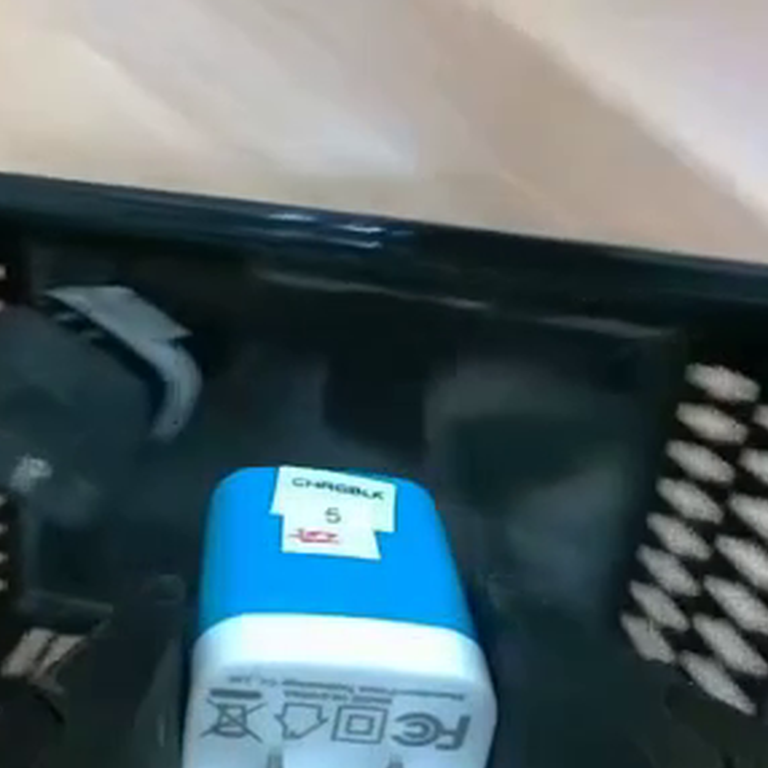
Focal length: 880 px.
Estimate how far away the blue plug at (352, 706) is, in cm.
8.6
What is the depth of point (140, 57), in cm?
15.4
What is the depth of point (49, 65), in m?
0.158
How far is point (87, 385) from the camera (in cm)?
13.8
